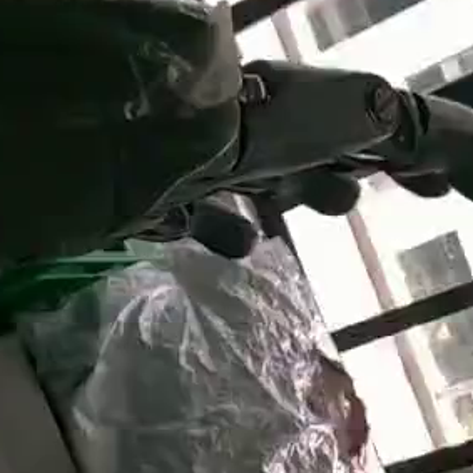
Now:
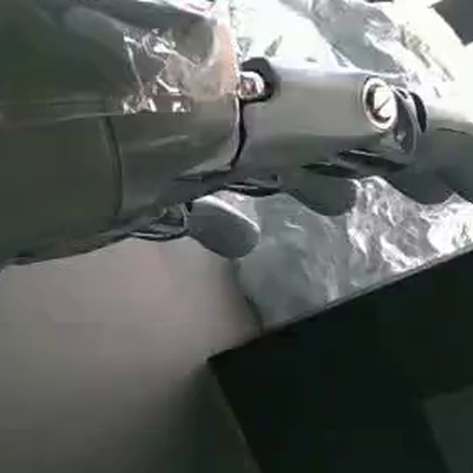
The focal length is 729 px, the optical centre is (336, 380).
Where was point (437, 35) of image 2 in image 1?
[278, 270]
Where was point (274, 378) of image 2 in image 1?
out of view
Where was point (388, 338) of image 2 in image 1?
out of view
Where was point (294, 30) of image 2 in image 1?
[155, 286]
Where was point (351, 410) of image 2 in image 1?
out of view
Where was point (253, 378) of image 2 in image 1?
out of view
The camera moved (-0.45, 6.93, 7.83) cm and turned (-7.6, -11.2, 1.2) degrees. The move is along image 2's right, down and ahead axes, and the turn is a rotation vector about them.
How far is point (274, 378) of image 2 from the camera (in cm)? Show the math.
Match in image 1: out of view, so can't triangulate
Depth ~ 29.2 cm
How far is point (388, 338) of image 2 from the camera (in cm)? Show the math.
Match in image 1: out of view, so can't triangulate
Depth ~ 26.2 cm
